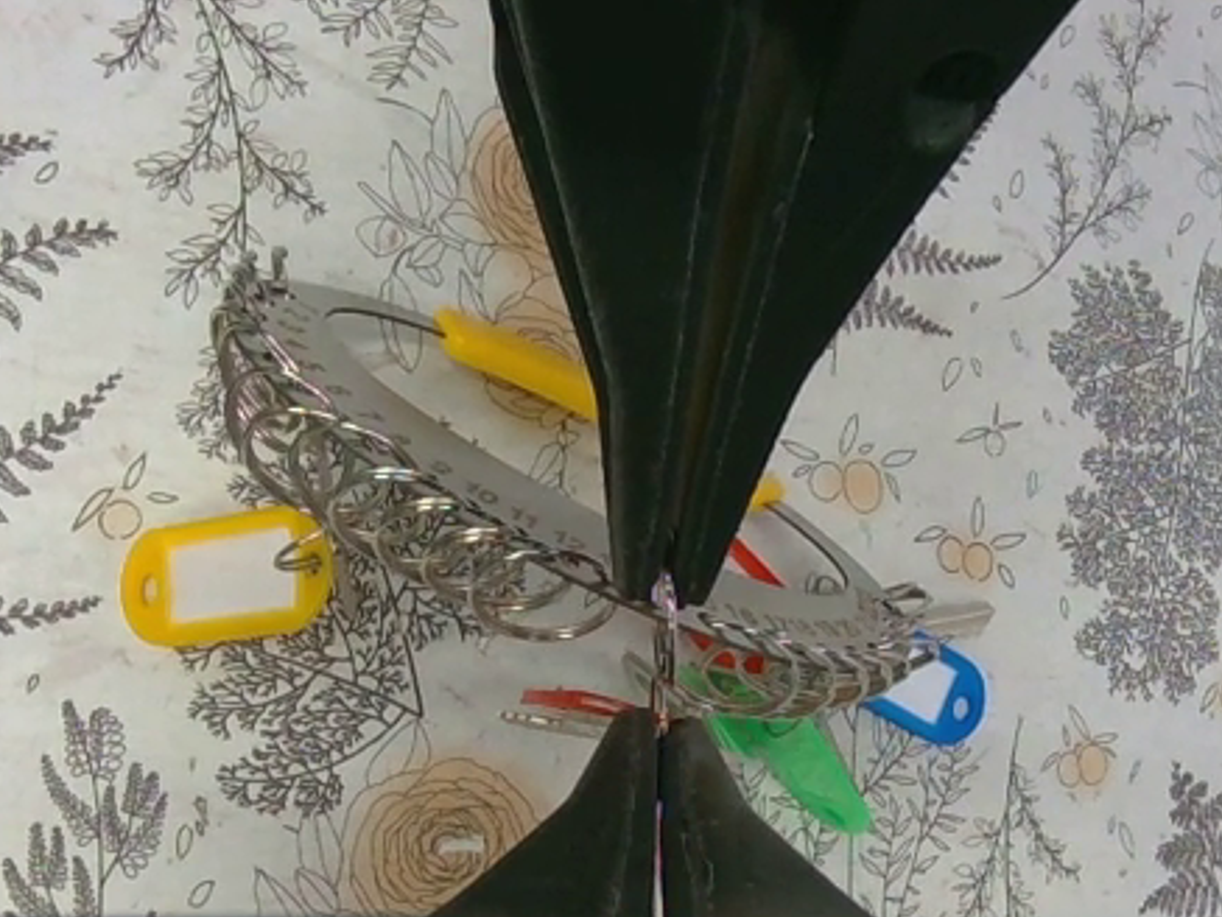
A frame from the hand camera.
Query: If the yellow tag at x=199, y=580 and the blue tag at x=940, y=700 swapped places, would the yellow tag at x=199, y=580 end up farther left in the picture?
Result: no
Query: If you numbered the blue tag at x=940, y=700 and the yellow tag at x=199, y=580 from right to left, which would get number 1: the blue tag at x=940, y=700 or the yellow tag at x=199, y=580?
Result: the blue tag
